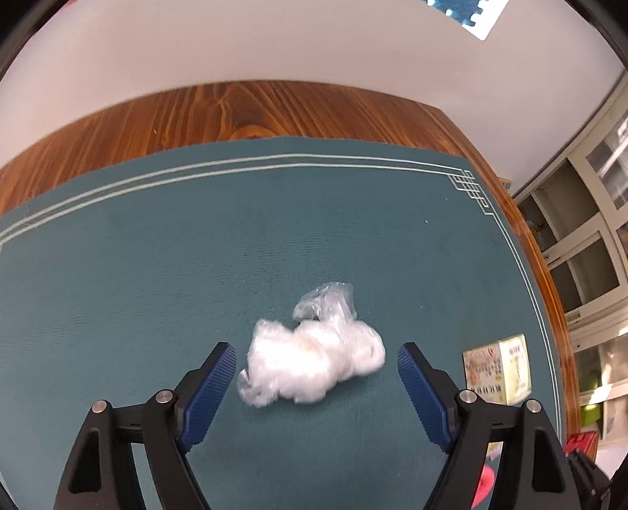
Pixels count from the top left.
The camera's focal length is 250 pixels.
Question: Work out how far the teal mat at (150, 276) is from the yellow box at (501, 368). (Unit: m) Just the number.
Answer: 0.267

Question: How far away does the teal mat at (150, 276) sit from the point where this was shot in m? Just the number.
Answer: 0.151

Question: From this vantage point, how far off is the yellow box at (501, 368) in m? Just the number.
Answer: 0.132

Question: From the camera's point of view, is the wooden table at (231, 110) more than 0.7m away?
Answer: no

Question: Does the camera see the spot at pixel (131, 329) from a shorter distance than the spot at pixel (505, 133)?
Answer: yes

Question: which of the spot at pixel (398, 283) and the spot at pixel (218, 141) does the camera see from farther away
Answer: spot at pixel (218, 141)

